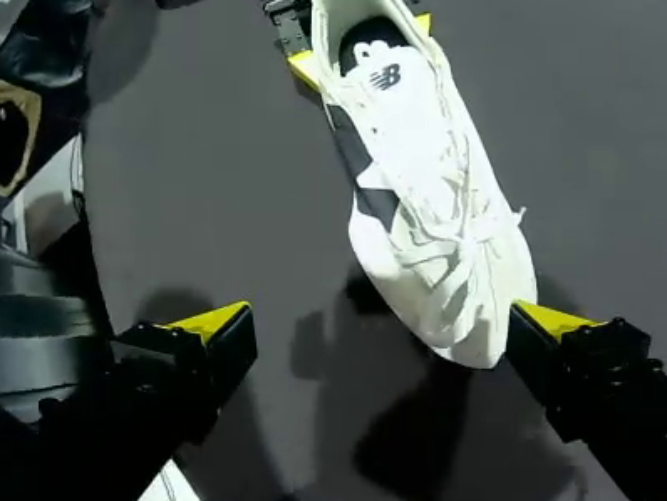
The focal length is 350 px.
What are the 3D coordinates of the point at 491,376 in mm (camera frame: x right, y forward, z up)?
(119, 248, -104)

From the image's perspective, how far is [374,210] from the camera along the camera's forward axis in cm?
21.2

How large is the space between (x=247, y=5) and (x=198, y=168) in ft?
0.645

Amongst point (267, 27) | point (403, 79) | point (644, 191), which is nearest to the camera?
point (403, 79)

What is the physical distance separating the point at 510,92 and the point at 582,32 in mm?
126

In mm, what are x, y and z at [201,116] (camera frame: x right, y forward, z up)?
(-134, 318, 126)

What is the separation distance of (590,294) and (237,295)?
0.962ft

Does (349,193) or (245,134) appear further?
(245,134)

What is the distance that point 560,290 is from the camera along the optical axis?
0.240 meters

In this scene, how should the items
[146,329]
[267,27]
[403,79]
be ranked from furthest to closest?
[267,27], [403,79], [146,329]

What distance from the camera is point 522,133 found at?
0.254 meters

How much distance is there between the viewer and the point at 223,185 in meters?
0.306

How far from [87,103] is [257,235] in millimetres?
329

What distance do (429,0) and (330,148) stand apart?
0.187 meters

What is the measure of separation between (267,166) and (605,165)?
29.9 cm

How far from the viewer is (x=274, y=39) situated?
310 millimetres

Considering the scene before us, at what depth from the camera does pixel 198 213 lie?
309 millimetres

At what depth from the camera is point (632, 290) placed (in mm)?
223

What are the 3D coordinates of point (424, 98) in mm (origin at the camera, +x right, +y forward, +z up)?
(51, 181, 85)

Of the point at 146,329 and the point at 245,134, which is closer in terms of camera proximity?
the point at 146,329

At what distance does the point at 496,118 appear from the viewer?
26.0cm

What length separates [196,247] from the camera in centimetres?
30.7
